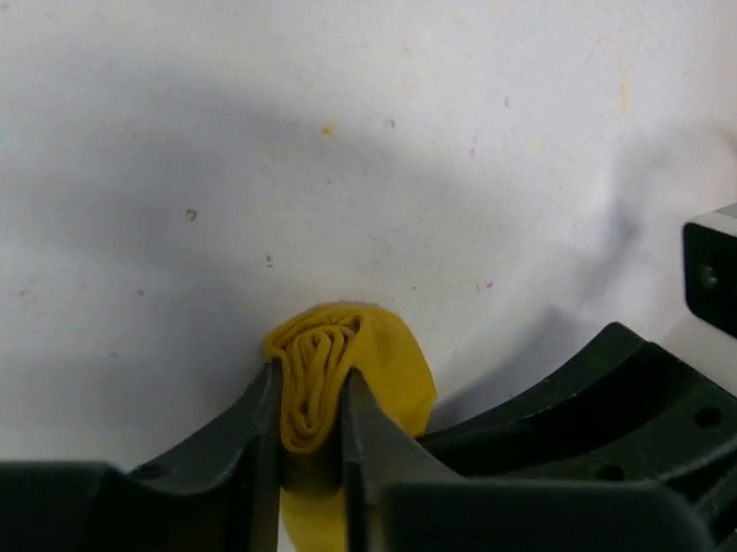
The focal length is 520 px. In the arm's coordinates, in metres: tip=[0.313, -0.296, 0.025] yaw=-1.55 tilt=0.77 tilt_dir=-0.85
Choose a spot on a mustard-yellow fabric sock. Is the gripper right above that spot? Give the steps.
Mustard-yellow fabric sock: at (331, 339)
Where the gripper would land: (316, 377)
Gap right in the picture: about 0.006 m
Gap up in the picture: about 0.010 m
Picture right, in the arm's axes = (cos(yaw), sin(yaw)) = (cos(-1.55), sin(-1.55)) = (0.021, -1.000)
Picture up, in the arm's axes = (-sin(yaw), cos(yaw)) = (1.000, 0.021)
Move = gap right * picture right + gap up * picture up = 0.006 * (0.021, -1.000) + 0.010 * (1.000, 0.021) = (0.010, -0.006) m
New position = tip + move = (0.313, -0.296) + (0.010, -0.006) = (0.323, -0.302) m
Distance to move = sqrt(0.010^2 + (-0.006)^2) = 0.012 m
Lined up (within 0.02 m)? 0.012 < 0.02, so yes
